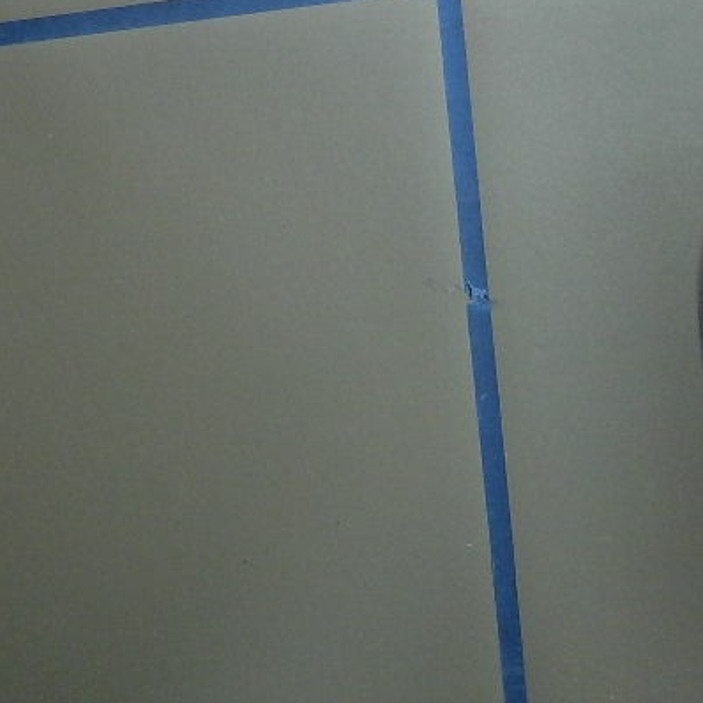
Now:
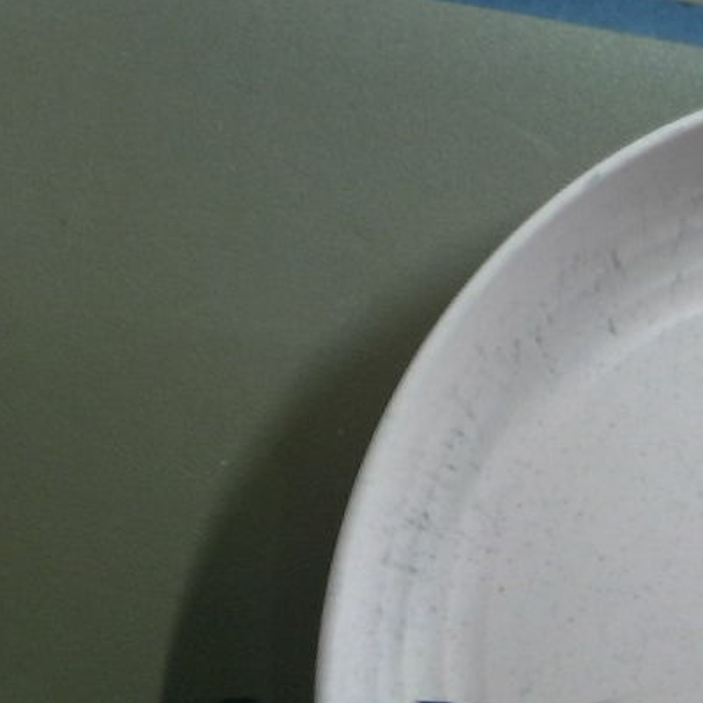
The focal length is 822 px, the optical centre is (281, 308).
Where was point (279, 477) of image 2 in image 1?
out of view
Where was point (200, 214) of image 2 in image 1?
[666, 92]
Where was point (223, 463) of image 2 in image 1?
[702, 211]
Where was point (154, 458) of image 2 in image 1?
[668, 215]
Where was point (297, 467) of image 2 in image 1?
out of view
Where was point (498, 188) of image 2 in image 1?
out of view
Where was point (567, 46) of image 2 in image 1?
out of view
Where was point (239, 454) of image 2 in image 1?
out of view
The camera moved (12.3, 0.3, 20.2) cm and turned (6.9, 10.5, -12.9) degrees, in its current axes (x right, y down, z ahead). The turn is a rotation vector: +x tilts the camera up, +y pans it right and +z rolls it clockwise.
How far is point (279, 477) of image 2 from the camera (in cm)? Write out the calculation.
Match in image 1: out of view, so can't triangulate
Depth by eye ~ 17.0 cm
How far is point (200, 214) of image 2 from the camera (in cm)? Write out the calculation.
Match in image 1: (666, 92)
Lens distortion: small
Without the rotation = (666, 92) rotated by (-6.9, -10.5, 12.9) degrees = (515, 272)
Shift in x = 515 - 200 = 315 px
Pixels from centre = 515 - 281 = 234 px
Depth = (focal length * move right - pixels from centre * move ahead) / shift = (822 * 12.3 - 234 * 20.2) / 315 = (10110.6 - 4726.8) / 315 = 5383.8 / 315 = 17.1 cm
